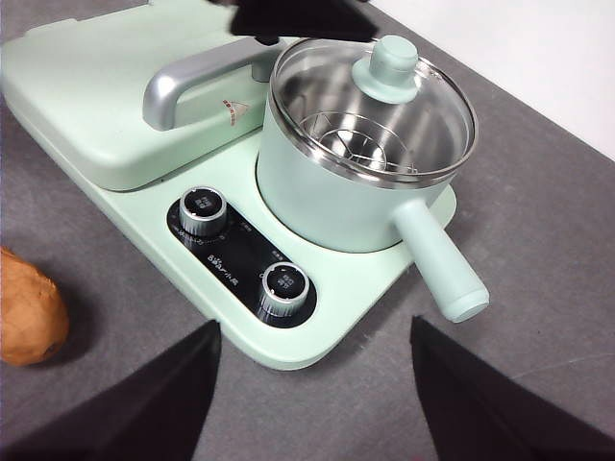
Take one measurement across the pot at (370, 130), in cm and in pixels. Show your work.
Actual size ≈ 15.0 cm
Edges: (259, 189), (454, 175)
Size in pixels = sqrt((454 - 259)^2 + (189 - 175)^2) = 196 px
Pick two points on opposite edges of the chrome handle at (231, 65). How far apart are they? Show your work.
Actual size ≈ 13.0 cm
Edges: (142, 110), (281, 41)
Size in pixels = sqrt((281 - 142)^2 + (110 - 41)^2) = 155 px
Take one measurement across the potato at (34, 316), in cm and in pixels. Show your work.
Actual size ≈ 6.2 cm
Edges: (34, 267), (34, 362)
Size in pixels = 362 - 267 = 95 px
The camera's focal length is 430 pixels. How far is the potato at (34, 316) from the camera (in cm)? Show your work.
Distance = focal length * actual size / size in pixels = 430 * 6.2 / 95 = 28.1 cm
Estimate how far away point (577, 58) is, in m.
0.589
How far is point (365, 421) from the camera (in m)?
0.327
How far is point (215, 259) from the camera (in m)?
0.313
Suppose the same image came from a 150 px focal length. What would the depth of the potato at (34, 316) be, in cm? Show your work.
Distance = focal length * actual size / size in pixels = 150 * 6.2 / 95 = 9.8 cm
